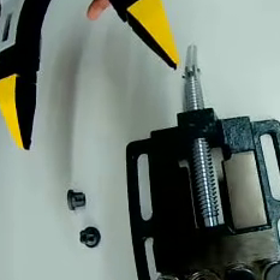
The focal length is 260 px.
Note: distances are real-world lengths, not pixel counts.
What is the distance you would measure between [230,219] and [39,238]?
19.8 cm

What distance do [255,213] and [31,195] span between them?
0.756 ft

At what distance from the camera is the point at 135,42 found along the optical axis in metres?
0.29

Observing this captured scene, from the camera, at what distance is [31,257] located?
239mm

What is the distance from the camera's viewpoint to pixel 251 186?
0.16 m

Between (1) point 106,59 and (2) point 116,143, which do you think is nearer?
(2) point 116,143

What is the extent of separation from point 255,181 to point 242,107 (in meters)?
0.08

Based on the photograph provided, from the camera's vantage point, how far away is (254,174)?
6.53 inches

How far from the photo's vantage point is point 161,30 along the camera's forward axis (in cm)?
14.2

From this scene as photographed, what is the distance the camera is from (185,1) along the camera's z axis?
0.970 feet

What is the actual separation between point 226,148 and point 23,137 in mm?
145

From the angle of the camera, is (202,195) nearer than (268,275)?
No

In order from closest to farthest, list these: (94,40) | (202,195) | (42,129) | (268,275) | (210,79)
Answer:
(268,275), (202,195), (210,79), (42,129), (94,40)

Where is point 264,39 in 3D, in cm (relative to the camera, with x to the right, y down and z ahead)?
(12.5, -11.3, 23.5)

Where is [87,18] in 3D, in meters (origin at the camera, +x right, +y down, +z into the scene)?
(-0.094, -0.177, 0.350)

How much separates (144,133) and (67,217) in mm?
110

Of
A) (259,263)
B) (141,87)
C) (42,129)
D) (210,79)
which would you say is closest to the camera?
(259,263)

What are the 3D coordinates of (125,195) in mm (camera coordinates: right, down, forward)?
(-14, 47, 223)

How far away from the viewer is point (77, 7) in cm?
37.6

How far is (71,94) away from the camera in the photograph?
29.3 cm

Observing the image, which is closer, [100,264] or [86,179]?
[100,264]

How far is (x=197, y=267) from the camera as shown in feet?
0.46

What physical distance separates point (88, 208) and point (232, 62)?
0.20 m
